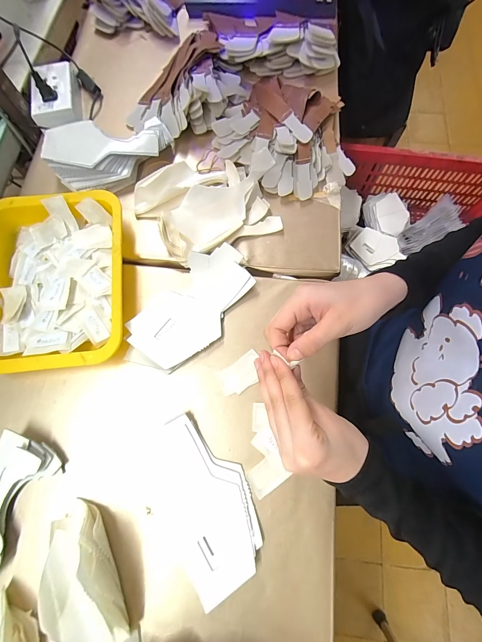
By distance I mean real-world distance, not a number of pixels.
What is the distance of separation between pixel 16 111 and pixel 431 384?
70.6 centimetres

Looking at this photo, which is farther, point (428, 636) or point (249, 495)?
point (428, 636)

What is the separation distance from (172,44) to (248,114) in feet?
0.95

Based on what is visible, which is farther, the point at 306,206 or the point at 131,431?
the point at 306,206

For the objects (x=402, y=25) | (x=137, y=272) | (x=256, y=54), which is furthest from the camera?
(x=402, y=25)

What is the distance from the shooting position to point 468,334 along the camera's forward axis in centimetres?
25.6

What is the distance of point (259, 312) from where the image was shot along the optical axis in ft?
1.35

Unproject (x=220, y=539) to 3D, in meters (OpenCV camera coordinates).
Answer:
(-0.024, 0.255, 0.327)

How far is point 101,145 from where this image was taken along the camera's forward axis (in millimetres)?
427

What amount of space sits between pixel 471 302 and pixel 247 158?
37.0 centimetres

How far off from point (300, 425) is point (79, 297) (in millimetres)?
346

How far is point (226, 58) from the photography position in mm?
503

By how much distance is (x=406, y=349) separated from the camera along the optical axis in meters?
0.33

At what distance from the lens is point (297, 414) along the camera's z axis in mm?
227

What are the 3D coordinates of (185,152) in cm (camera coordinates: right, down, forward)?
(-9.7, -29.4, 48.8)

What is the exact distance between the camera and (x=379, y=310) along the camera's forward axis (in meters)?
0.25

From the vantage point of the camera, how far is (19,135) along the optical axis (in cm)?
48.8

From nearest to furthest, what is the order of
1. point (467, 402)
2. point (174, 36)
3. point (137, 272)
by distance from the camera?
point (467, 402) < point (137, 272) < point (174, 36)

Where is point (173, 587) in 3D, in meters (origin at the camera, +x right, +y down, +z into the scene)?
(-0.077, 0.305, 0.320)

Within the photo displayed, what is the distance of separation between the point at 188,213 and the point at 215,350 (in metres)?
0.21

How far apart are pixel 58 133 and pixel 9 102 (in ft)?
0.26

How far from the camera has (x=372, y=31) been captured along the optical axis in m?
0.64

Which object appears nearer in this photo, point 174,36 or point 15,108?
point 15,108
